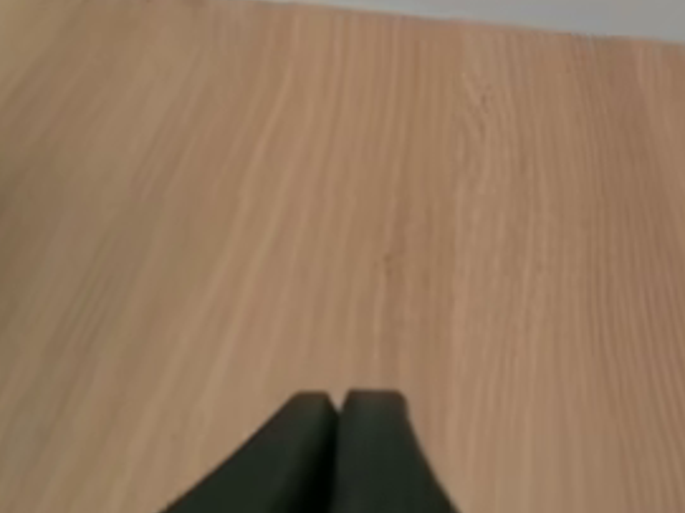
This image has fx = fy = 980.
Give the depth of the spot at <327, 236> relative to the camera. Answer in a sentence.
The camera is 34.5cm from the spot at <327, 236>.
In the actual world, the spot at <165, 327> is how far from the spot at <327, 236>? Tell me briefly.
Straight line: 6.6cm.
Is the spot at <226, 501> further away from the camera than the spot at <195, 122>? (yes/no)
No.
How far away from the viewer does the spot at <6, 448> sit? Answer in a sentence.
The depth is 27.5cm.
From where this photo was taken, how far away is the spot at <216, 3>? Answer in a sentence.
It's about 47.3cm away.
